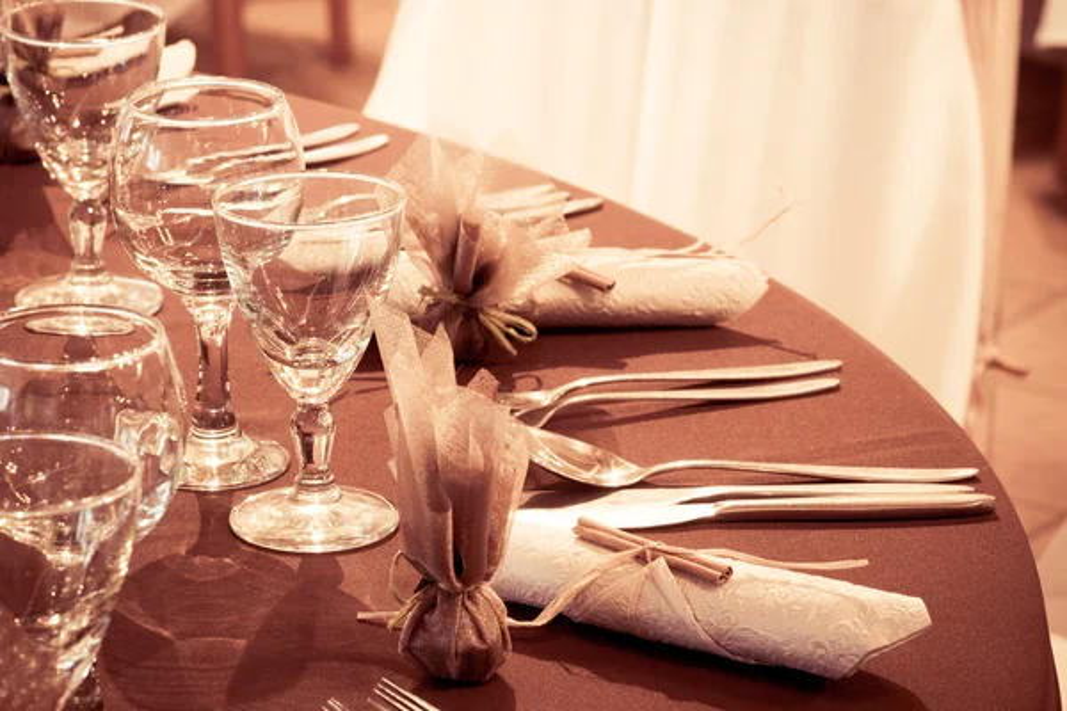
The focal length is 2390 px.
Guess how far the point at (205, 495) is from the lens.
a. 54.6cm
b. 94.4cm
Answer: b.
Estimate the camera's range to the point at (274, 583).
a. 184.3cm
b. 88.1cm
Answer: b.
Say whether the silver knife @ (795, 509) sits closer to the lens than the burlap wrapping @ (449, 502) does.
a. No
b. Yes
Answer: a.
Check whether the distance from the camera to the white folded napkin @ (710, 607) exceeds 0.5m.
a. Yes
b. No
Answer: a.
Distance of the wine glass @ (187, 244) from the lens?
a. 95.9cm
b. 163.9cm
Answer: a.
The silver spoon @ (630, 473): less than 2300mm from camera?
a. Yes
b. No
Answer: a.
